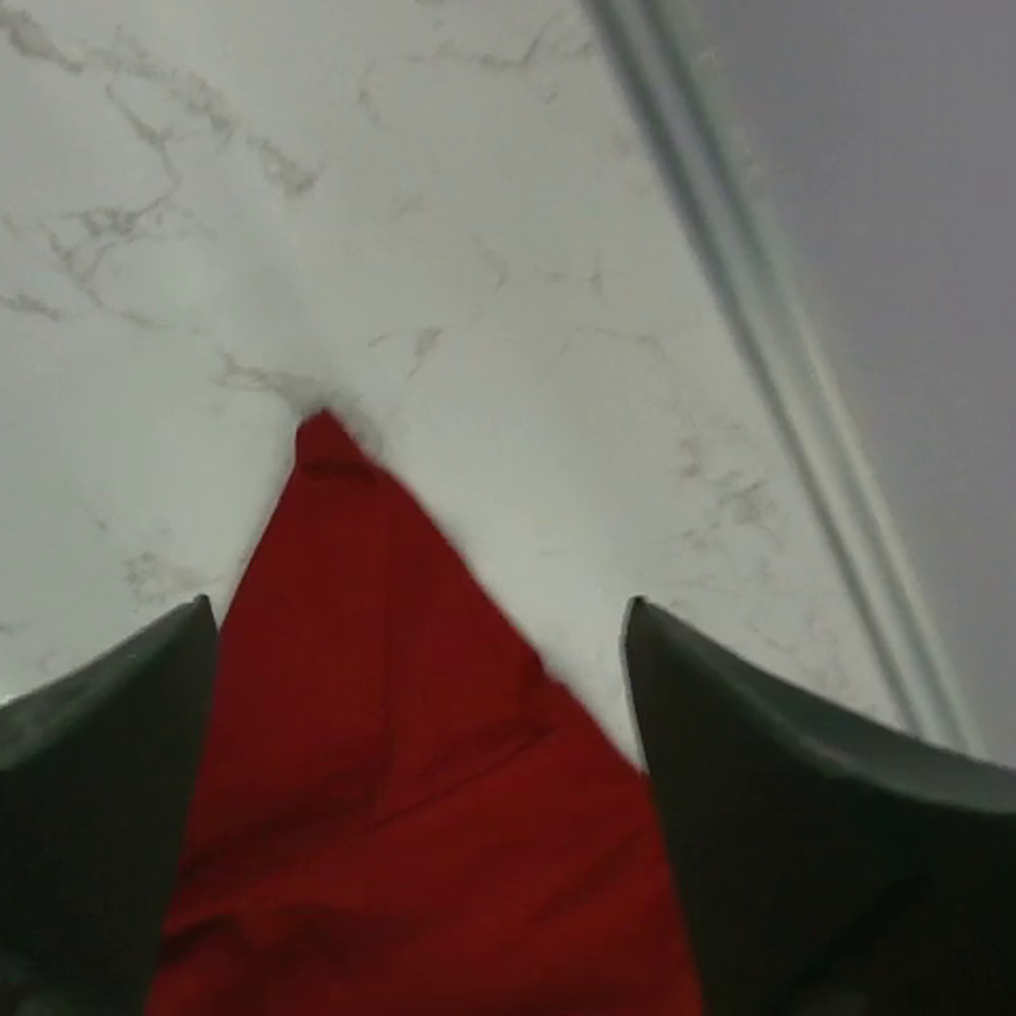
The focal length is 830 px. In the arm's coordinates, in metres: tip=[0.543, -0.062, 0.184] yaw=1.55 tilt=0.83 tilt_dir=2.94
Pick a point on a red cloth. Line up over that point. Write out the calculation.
Red cloth: pixel (424, 837)
Where the gripper would land: (337, 546)
Gap right in the picture ≈ 0.033 m
Gap up in the picture ≈ -0.115 m
Picture right, in the arm's axes = (cos(yaw), sin(yaw)) = (cos(1.55), sin(1.55)) = (0.021, 1.000)
Picture up, in the arm's axes = (-sin(yaw), cos(yaw)) = (-1.000, 0.021)
Move = gap right × picture right + gap up × picture up = 0.033 × (0.021, 1.000) + (-0.115) × (-1.000, 0.021) = (0.116, 0.031) m
Goal = tip + move = (0.543, -0.062) + (0.116, 0.031) = (0.659, -0.031) m
Length of the move = √(0.116² + 0.031²) = 0.120 m
Lined up before moving (within 0.02 m)? 0.120 ≥ 0.02, so no
